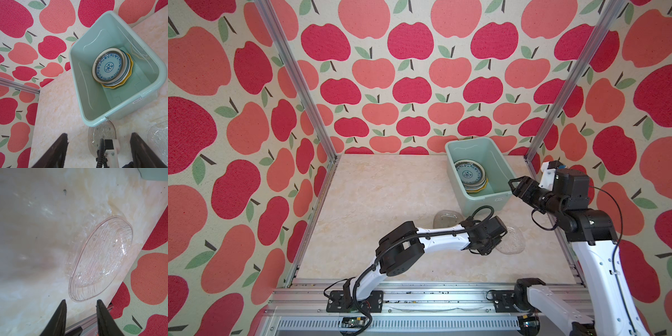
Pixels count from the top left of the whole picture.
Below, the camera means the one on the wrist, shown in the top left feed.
Estimate how much forward motion is left before the fingertips come level with the plastic bin at (152, 91). 11.7 centimeters
How far is the stacked plates at (108, 67) from the end of the gripper fingers? 40.9 centimeters
Give the horizontal offset in the image from the fingertips to the plastic bin at (152, 91). 11.9 centimeters right
